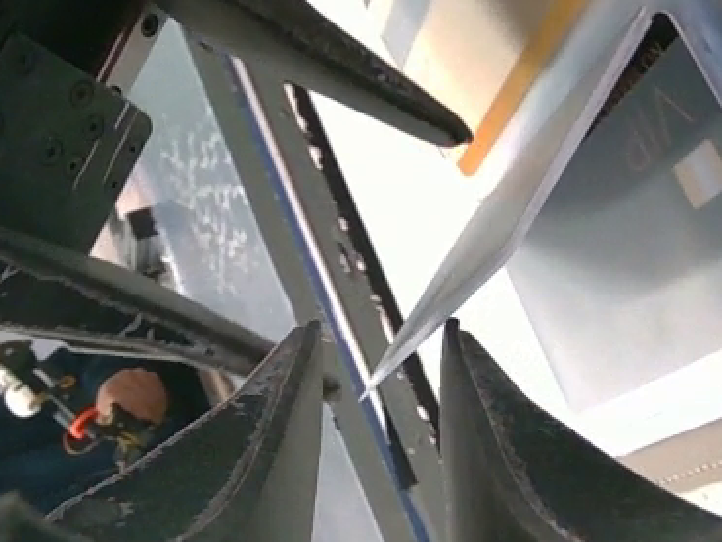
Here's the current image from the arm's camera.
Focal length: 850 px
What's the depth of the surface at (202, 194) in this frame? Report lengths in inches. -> 22 inches.
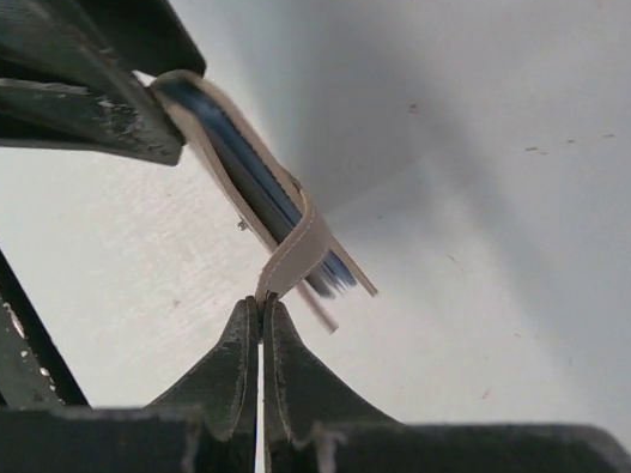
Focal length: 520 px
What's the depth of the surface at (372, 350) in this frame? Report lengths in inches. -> 11 inches.
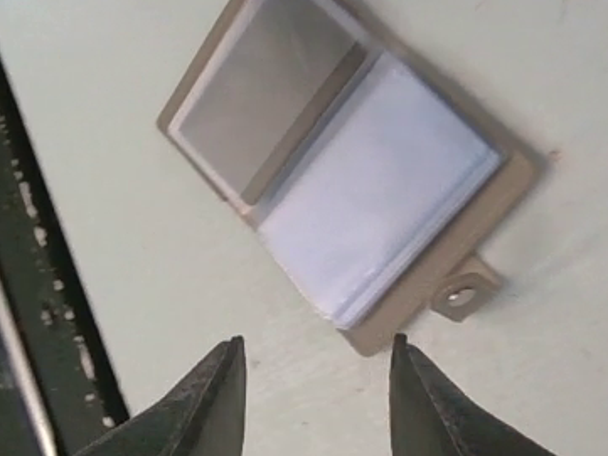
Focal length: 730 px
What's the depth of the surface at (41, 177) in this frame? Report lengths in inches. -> 17 inches.
